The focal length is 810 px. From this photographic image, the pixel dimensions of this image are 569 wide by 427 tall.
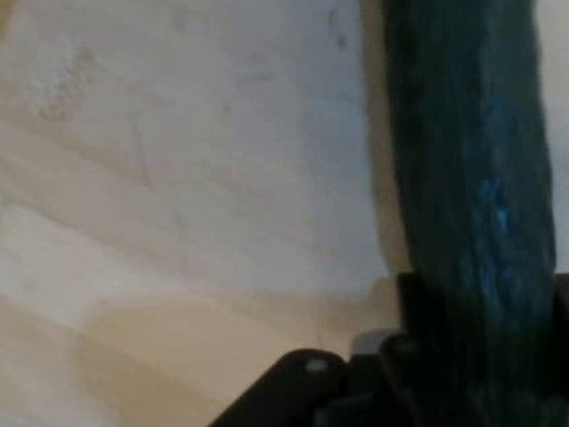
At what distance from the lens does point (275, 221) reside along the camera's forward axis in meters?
0.212

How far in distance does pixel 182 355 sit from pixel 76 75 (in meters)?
0.079

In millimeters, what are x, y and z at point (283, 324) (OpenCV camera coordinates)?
(0, 29, 215)

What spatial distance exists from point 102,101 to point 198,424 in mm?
90

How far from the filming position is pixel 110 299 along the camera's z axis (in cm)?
22.0

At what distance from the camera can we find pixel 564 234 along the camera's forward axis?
0.663 ft

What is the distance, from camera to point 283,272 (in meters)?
0.213

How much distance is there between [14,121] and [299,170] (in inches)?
3.01

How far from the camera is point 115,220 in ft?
0.715

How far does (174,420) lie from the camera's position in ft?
0.727

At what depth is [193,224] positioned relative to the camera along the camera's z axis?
0.215 m

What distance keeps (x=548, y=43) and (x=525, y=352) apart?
0.085 metres

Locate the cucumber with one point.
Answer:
(466, 86)

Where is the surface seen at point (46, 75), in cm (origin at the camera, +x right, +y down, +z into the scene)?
(-6.2, -3.6, 21.7)

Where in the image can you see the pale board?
[151,194]

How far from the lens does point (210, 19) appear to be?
209 mm
